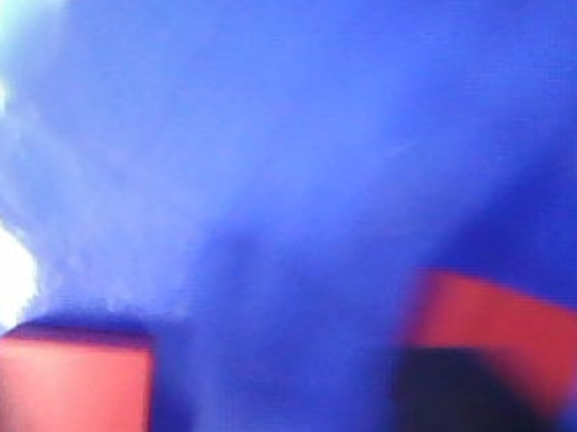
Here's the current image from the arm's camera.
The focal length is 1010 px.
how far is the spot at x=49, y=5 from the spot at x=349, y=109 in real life 3.5 inches
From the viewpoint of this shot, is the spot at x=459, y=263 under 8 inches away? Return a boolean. false
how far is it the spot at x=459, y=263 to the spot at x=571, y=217 1.4 inches
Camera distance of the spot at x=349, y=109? 11.2 inches
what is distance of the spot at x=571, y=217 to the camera 11.4 inches
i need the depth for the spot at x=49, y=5 10.7 inches
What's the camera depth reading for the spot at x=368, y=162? 11.2 inches
